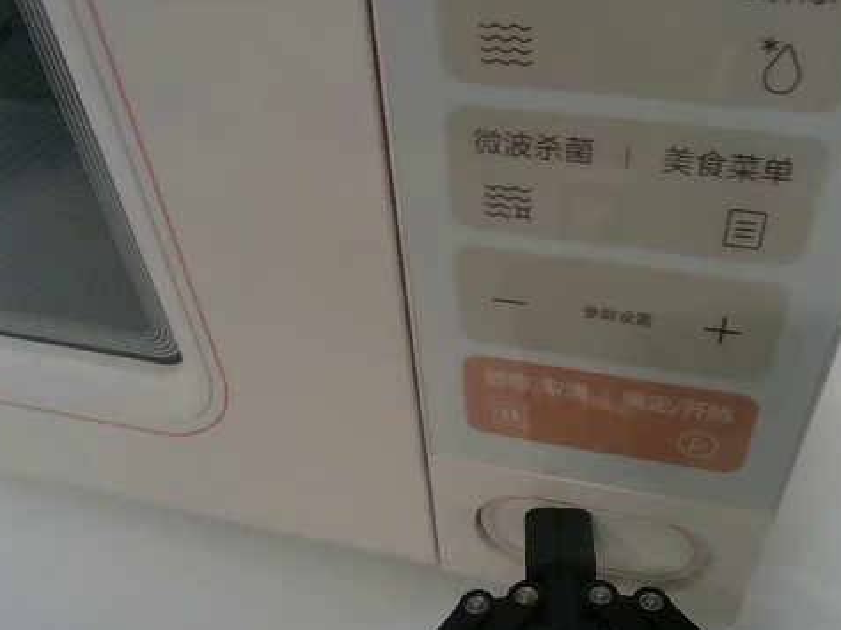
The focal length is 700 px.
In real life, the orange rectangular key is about 6 centimetres long.
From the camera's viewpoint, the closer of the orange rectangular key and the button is the orange rectangular key.
